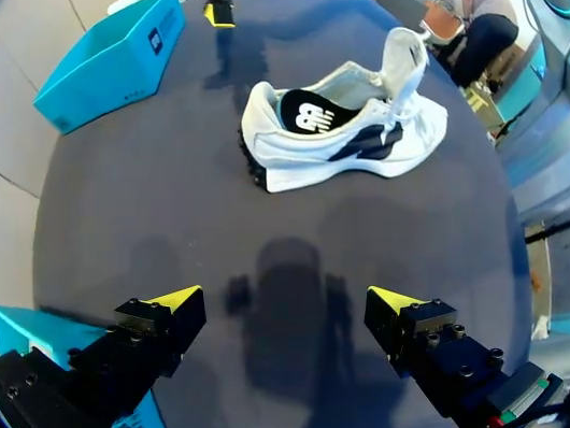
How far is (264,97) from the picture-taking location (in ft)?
0.58

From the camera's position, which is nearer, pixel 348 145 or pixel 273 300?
pixel 348 145

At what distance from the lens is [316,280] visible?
0.793ft

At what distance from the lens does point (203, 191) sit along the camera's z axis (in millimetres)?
275

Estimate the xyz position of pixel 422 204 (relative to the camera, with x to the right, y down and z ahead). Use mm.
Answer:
(183, -10, 264)

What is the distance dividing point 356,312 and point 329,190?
14.7 centimetres

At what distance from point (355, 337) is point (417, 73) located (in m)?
0.27

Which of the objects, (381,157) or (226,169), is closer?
(381,157)

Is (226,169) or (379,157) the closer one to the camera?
(379,157)

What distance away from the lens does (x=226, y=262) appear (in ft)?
0.81

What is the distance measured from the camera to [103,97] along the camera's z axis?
0.29 m

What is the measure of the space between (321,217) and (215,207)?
127mm

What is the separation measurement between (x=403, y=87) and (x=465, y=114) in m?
0.32

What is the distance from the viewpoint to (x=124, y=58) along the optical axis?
0.24 metres

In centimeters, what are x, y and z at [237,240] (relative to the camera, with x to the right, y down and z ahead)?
(-5.5, 3.0, 25.6)

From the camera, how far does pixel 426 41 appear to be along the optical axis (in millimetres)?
1000

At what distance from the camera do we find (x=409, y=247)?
0.814ft

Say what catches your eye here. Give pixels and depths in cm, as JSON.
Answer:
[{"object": "shoe", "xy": [344, 131], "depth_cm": 19.3}]
